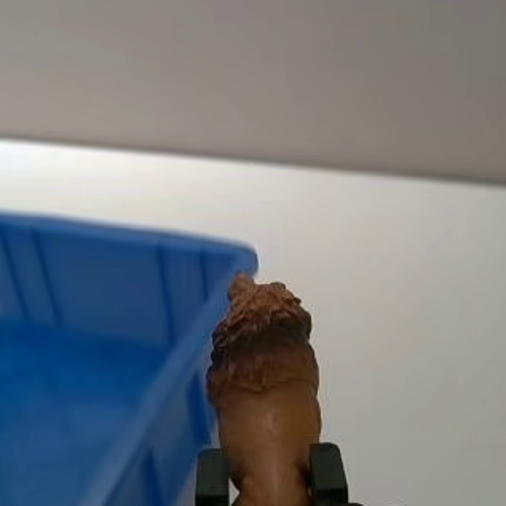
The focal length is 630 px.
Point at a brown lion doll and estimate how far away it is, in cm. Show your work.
Position in the image: (262, 375)
Endpoints: (221, 436), (320, 432)
Apparent size = √((320 − 221)² + (436 − 432)²) = 99 px
Actual size ≈ 2.7 cm
Distance = focal length × actual size / apparent size = 630 × 2.7 / 99 = 17.2 cm
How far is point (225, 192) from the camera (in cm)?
52.1
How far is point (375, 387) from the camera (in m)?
0.33
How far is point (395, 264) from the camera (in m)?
0.43
